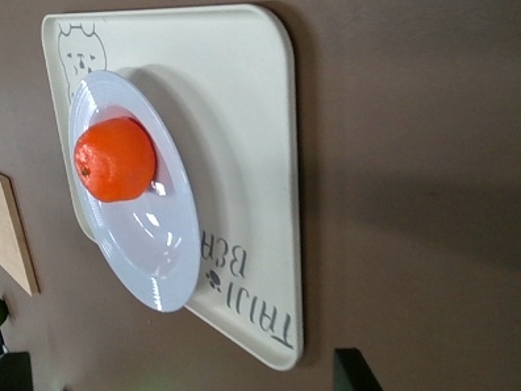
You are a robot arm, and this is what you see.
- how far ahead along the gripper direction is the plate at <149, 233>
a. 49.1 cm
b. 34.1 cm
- b
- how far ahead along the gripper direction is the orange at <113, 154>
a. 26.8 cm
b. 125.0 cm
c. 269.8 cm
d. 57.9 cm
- a
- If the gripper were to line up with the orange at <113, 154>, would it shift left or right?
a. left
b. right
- a
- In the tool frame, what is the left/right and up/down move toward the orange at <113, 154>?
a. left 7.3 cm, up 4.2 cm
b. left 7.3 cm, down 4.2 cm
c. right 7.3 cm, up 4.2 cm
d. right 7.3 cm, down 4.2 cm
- a
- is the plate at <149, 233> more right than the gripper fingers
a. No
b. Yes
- a
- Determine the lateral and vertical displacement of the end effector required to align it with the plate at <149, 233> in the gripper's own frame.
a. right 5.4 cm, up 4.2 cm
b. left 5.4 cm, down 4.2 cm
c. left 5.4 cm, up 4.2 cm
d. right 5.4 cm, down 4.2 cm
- b
